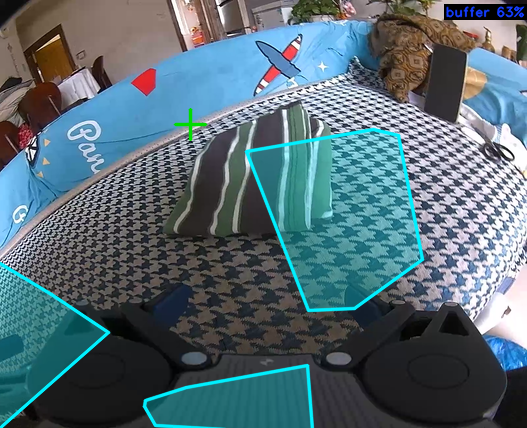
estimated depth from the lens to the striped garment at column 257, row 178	28.0cm.
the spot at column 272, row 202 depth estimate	25.4cm.
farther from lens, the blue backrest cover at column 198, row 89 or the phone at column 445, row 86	The blue backrest cover.
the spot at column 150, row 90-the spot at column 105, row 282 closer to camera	The spot at column 105, row 282.
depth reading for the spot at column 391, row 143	31.5cm.
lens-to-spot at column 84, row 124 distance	39.7cm.
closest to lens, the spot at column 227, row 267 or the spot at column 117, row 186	The spot at column 227, row 267.
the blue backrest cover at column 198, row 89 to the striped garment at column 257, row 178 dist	33.6cm.
